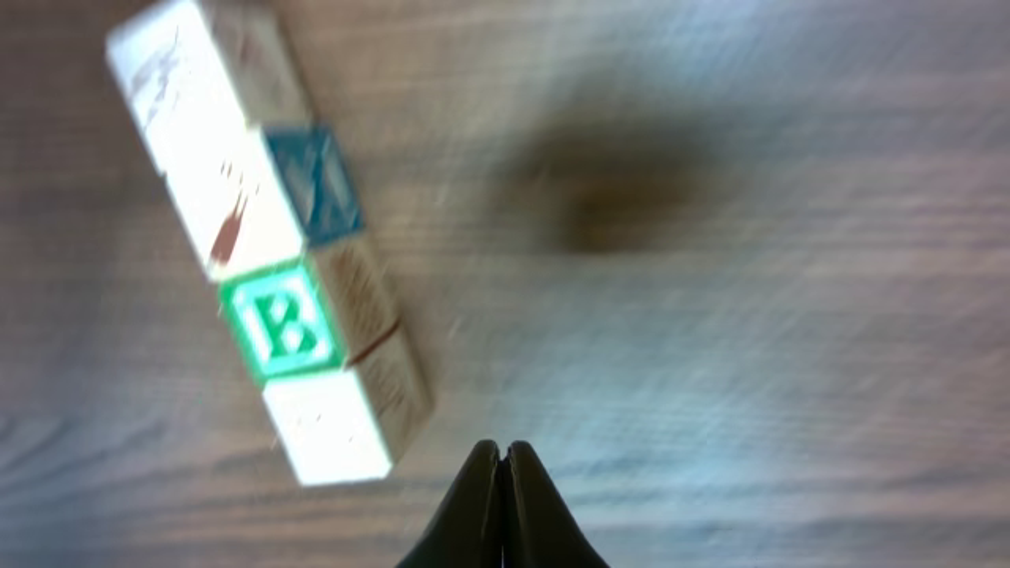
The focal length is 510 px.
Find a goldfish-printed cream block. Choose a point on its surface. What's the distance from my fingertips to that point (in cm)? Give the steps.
Where the fingertips would meet: pixel (499, 470), depth ≈ 9.5 cm
Goldfish-printed cream block: pixel (201, 65), depth ≈ 11.3 cm
Forward = object depth − fingertip depth = 11.3 − 9.5 = 1.8 cm
Right of the fingertips ≈ -6.7 cm
Down from the fingertips ≈ -8.3 cm
Total distance = √(forward² + right² + down²) = √(1.8² + (-6.7)² + (-8.3)²) = 10.8 cm
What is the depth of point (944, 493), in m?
0.13
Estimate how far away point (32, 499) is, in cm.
22.9
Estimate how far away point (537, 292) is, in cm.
14.1
